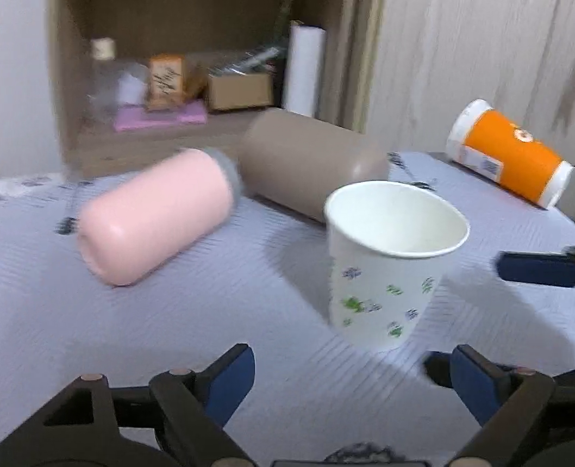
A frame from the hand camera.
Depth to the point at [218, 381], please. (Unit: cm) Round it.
~11 cm.
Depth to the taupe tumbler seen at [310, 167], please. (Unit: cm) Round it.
~29 cm.
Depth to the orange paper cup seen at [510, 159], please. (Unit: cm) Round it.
~38 cm.
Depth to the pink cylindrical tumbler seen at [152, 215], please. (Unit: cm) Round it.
~25 cm.
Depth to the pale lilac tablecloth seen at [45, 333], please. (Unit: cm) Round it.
~22 cm.
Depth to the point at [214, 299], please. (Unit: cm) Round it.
~25 cm.
